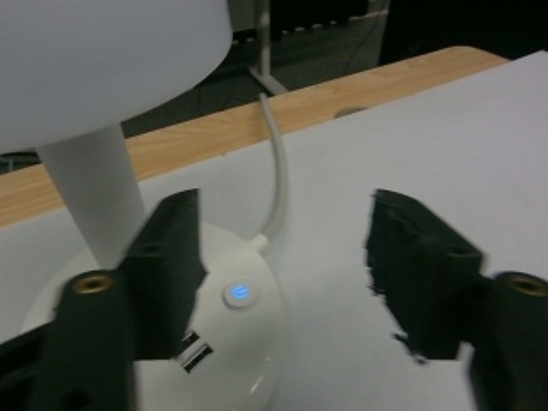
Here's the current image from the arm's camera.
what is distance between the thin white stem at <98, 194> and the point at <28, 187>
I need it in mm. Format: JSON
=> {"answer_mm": 245}
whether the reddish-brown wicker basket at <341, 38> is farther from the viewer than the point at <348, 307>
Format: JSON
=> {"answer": null}
